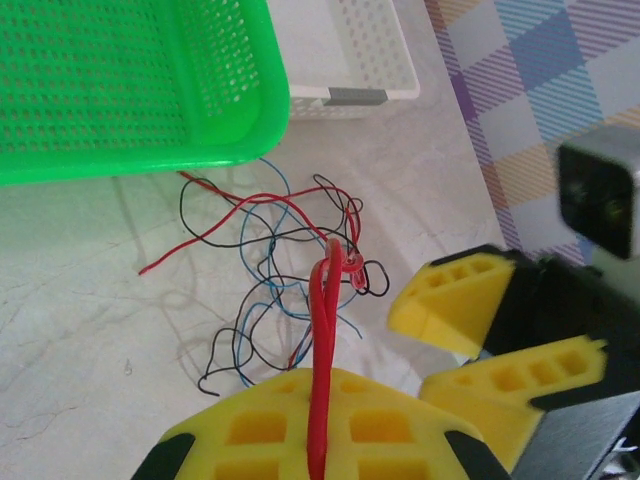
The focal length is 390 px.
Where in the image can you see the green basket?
[130, 100]

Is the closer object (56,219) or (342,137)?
(56,219)

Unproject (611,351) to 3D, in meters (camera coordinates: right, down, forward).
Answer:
(0.104, 0.038, 0.135)

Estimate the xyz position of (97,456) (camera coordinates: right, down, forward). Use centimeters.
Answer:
(-14.6, 14.4, 26.1)

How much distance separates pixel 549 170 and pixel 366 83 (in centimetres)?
37.7

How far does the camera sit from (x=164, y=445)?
6.0 cm

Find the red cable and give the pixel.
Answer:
(321,331)

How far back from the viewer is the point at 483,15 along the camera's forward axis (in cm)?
66.6

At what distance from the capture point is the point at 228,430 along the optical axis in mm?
66

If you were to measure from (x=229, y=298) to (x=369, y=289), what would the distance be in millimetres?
169

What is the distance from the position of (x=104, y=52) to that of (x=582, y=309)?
1.210 feet

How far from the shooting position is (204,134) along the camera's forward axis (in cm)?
34.4

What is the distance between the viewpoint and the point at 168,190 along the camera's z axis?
328mm

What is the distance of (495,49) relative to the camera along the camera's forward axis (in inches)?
26.21

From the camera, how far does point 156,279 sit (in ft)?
1.01

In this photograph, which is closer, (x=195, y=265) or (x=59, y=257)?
(x=59, y=257)

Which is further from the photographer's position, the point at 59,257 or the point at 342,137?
the point at 342,137

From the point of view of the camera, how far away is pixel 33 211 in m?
0.27

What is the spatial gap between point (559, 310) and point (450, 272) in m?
0.05
